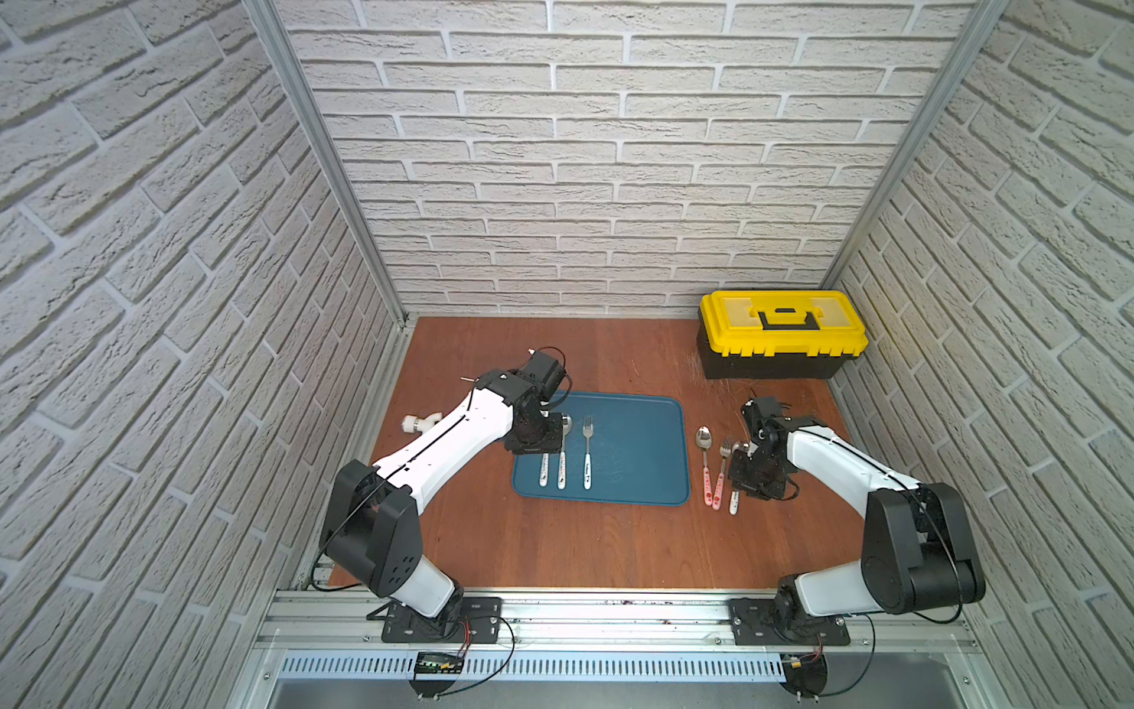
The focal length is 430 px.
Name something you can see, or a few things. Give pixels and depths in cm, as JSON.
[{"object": "white handle fork black print", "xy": [587, 428], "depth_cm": 99.7}, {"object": "yellow and black toolbox", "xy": [742, 335], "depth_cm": 97.7}, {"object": "teal plastic tray", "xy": [639, 442], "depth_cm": 97.8}, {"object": "aluminium front rail frame", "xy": [541, 640], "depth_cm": 74.5}]
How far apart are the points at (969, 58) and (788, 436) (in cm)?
73.9
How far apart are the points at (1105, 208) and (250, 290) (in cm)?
121.9
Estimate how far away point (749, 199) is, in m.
0.993
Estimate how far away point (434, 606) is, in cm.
62.2
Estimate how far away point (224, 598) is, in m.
0.668
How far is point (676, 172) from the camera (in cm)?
94.1
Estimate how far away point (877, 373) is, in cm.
98.1
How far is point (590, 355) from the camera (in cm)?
115.2
